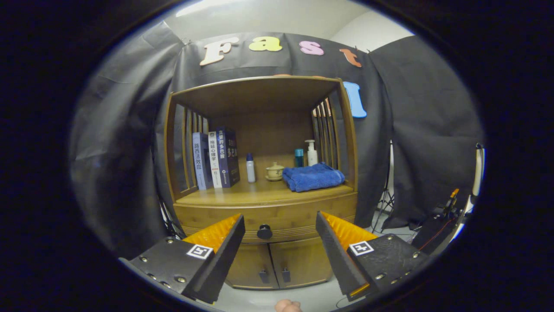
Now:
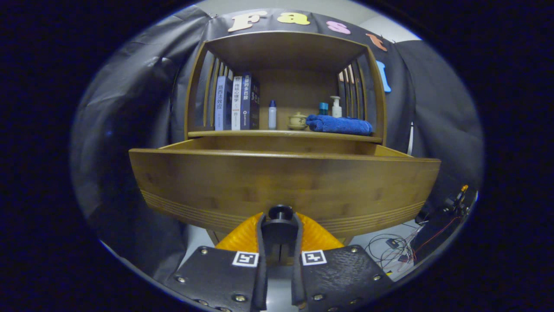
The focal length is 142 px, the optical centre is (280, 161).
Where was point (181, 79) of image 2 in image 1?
[158, 127]
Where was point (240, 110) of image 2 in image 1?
[219, 169]
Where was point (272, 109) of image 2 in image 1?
[250, 163]
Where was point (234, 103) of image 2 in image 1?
[212, 162]
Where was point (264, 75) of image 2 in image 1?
[239, 121]
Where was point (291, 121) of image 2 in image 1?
[269, 174]
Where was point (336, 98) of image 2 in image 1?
[310, 141]
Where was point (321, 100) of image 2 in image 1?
[296, 145]
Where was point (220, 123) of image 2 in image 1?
[203, 183]
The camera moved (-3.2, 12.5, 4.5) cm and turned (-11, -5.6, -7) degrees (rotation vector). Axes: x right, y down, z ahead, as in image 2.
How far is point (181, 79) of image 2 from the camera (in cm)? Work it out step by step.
Match in image 1: (158, 127)
Lens distortion: too large to triangulate
Depth by eye ≈ 50.5 cm
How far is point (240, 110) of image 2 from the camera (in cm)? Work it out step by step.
Match in image 1: (219, 169)
Lens distortion: too large to triangulate
Depth by eye ≈ 48.1 cm
